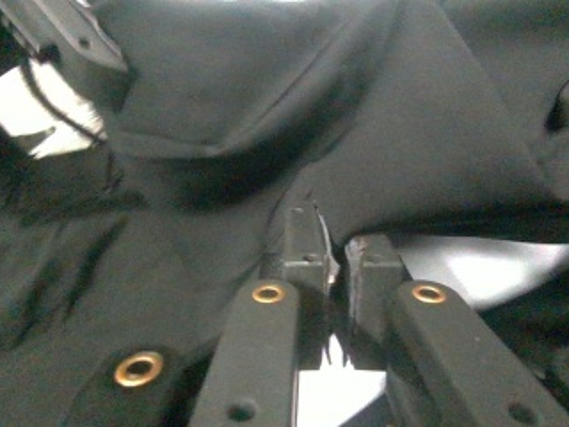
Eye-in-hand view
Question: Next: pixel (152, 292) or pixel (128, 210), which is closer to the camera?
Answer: pixel (152, 292)

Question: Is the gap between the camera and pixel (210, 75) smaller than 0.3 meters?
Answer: yes

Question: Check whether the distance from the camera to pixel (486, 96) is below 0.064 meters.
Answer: no

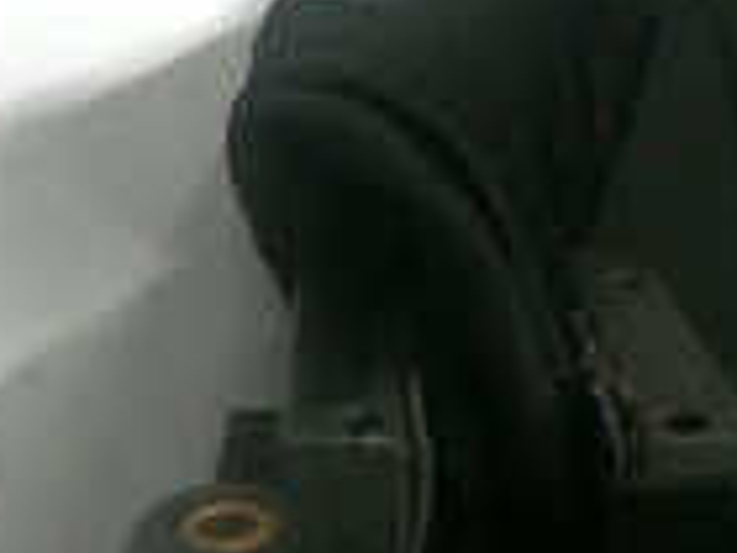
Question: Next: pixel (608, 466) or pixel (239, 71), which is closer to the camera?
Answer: pixel (608, 466)

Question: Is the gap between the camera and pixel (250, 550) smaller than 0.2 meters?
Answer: yes

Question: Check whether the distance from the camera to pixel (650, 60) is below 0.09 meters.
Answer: no

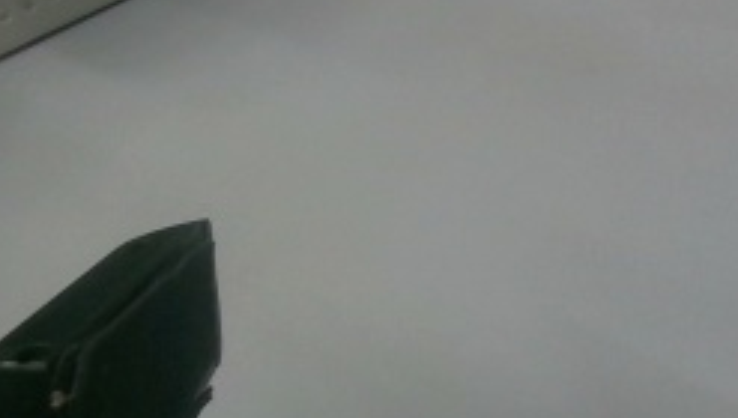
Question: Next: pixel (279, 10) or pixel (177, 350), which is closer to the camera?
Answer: pixel (177, 350)

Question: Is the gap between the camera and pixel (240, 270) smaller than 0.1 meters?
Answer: no

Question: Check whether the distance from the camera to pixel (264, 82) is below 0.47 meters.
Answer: yes

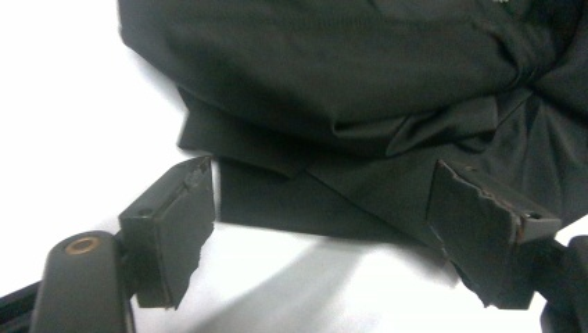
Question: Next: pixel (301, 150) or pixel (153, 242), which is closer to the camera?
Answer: pixel (153, 242)

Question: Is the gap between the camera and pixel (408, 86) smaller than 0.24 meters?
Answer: yes

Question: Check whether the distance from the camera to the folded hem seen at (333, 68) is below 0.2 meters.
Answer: yes

